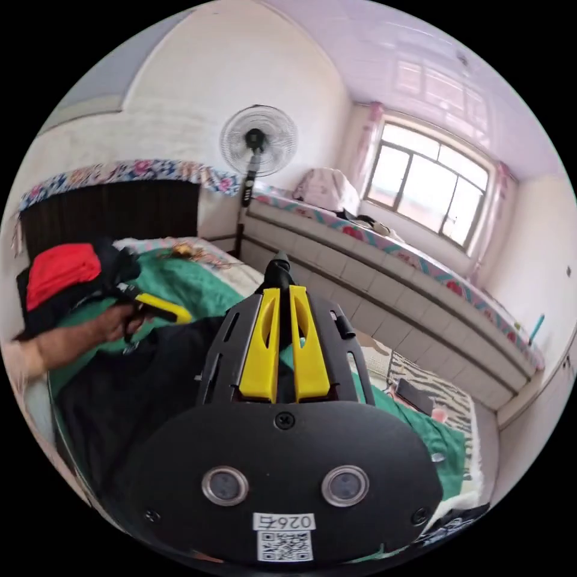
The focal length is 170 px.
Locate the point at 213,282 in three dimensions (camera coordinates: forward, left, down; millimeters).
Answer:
(683, 334, -47)

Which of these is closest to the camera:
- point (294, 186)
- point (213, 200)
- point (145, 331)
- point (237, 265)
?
point (145, 331)

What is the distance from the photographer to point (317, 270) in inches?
52.72

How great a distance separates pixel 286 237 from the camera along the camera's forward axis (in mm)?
1369

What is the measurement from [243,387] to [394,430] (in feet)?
0.190

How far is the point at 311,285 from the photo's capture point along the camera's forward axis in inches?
53.93

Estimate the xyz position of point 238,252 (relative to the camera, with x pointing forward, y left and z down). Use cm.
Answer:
(137.1, 44.5, -34.1)

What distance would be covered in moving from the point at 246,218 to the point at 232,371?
1.672m

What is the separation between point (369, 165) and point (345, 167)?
16.76 inches

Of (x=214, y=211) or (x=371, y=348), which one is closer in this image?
(x=371, y=348)

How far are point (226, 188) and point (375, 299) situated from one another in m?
1.470

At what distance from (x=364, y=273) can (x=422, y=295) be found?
45.4cm

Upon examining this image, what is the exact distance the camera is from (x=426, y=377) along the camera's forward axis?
21.33 inches

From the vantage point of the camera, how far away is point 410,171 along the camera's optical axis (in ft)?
6.290

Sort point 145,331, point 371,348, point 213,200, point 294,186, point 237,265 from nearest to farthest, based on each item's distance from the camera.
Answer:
point 145,331
point 371,348
point 237,265
point 213,200
point 294,186

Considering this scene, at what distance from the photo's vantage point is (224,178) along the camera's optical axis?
3.641ft

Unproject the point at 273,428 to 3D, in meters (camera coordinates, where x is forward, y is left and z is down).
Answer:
(0.043, 0.005, 0.042)

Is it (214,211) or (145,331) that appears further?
(214,211)

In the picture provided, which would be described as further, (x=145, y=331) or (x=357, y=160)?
(x=357, y=160)

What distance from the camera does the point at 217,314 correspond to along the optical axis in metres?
0.543

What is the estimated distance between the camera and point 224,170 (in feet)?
3.666

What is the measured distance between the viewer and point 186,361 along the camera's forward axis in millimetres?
368

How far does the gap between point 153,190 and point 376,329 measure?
186.7 centimetres
